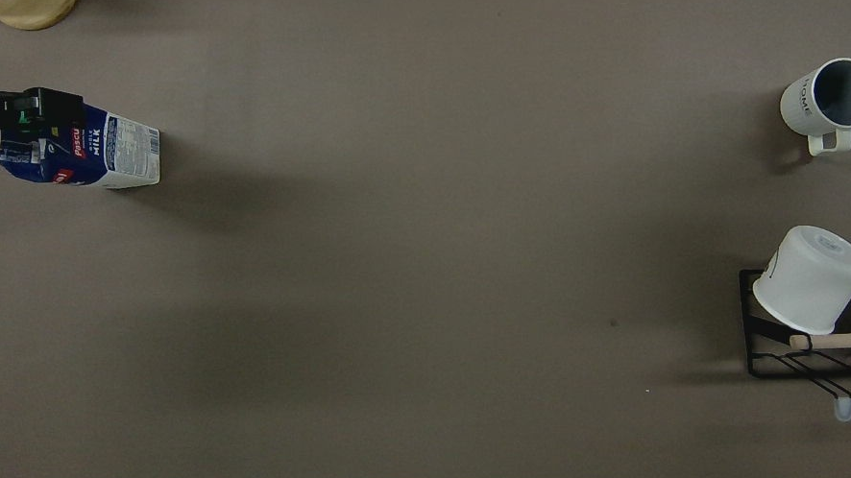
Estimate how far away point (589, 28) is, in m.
0.88
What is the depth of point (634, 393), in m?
0.82
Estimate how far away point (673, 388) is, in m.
0.82
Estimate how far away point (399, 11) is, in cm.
88.0
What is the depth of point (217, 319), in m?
0.83
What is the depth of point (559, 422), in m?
0.82
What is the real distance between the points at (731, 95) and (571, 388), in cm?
43.1
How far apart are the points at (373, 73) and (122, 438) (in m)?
0.55
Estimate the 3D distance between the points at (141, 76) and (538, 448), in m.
0.70
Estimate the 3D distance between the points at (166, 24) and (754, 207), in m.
0.81
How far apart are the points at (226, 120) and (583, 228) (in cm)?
48.4
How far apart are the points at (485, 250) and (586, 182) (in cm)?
15.6
